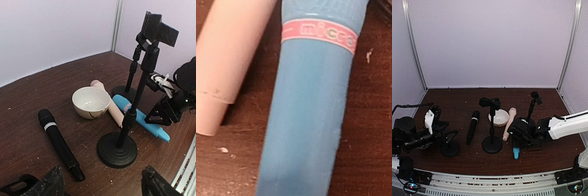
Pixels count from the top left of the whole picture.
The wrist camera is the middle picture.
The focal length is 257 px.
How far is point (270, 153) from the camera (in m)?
0.104
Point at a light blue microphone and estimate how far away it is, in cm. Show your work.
Position in the image: (311, 92)
Edges: (273, 93), (346, 103)
Span in the image = √((346 − 273)² + (103 − 93)²) = 74 px
Actual span ≈ 3.2 cm
Distance from the camera = focal length × actual span ÷ span in the image = 257 × 3.2 ÷ 74 = 11.1 cm
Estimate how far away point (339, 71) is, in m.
0.106
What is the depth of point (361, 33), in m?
0.146
